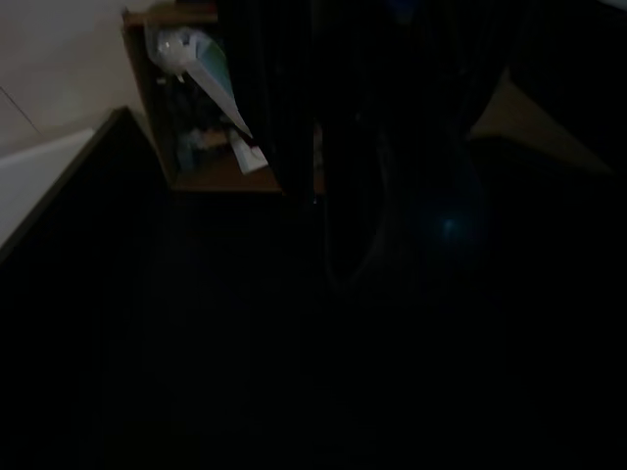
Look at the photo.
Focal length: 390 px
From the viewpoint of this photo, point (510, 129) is 772 millimetres away.
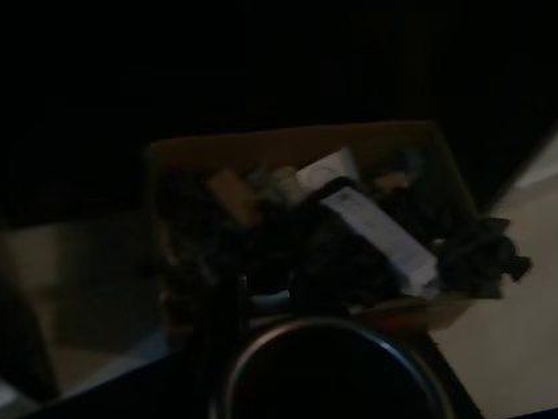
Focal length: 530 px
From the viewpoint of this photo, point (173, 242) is 736 millimetres away.
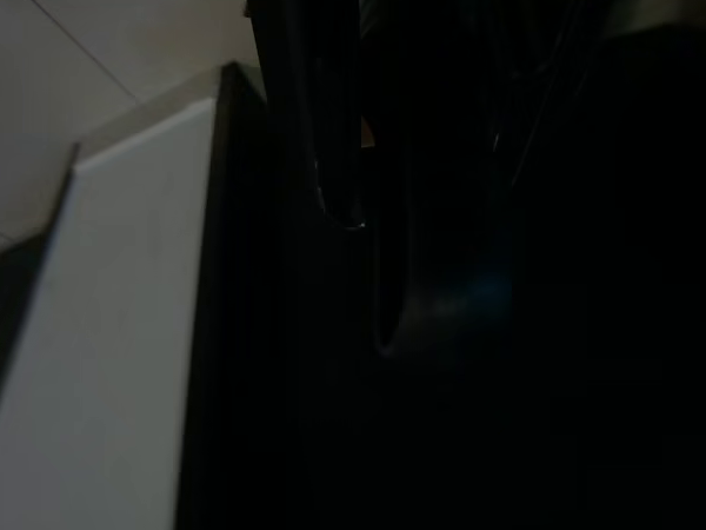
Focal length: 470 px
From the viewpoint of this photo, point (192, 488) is 403 millimetres away.
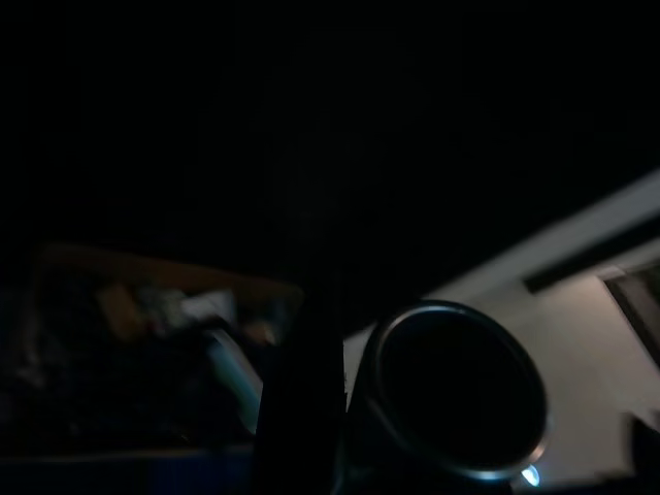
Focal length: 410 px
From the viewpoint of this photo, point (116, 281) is 617 millimetres away.
